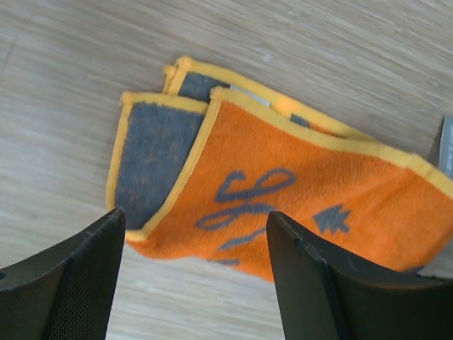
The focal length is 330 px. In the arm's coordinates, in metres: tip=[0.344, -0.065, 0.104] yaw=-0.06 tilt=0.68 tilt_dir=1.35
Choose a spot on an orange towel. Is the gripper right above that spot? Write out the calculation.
Orange towel: pixel (369, 196)
Going straight down, the gripper lands at: (183, 178)
Gap right in the picture ≈ 0.139 m
Gap up in the picture ≈ -0.018 m
Picture right, in the arm's axes = (cos(yaw), sin(yaw)) = (cos(-0.06), sin(-0.06)) = (0.998, -0.060)
Picture up, in the arm's axes = (-sin(yaw), cos(yaw)) = (0.060, 0.998)
Move = gap right · picture right + gap up · picture up = 0.139 · (0.998, -0.060) + (-0.018) · (0.060, 0.998) = (0.138, -0.026) m
Goal = tip + move = (0.344, -0.065) + (0.138, -0.026) = (0.482, -0.091) m
Length of the move = √(0.138² + (-0.026)²) = 0.140 m
Lined up (within 0.02 m)? 0.140 ≥ 0.02, so no
